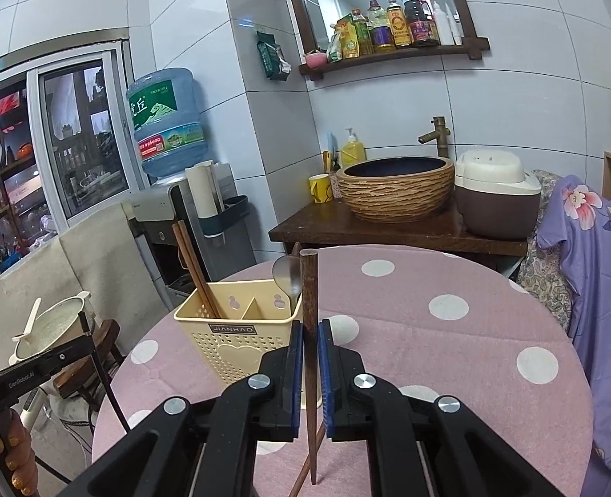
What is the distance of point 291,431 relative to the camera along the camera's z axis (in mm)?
60

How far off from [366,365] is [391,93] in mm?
994

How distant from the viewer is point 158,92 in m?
0.70

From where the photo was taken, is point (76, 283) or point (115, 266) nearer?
point (76, 283)

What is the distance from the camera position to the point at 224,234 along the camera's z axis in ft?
3.17

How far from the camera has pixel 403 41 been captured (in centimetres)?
71.9

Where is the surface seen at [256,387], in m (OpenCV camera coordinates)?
(-0.014, 0.039, 0.069)

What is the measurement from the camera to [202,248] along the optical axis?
2.912 feet

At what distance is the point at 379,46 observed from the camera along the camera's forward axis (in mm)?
769

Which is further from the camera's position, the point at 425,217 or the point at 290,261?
the point at 425,217

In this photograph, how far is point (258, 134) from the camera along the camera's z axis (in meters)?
0.86

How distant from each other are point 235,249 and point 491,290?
34.13 inches

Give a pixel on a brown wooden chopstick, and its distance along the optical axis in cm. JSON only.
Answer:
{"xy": [309, 283], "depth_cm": 11.2}

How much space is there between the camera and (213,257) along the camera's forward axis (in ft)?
3.06

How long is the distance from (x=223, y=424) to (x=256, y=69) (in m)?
1.02

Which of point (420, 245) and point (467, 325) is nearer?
point (467, 325)

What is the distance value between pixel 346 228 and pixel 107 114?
1.10 meters

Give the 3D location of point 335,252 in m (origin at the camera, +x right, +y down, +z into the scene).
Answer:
(0.073, 0.011, 0.675)
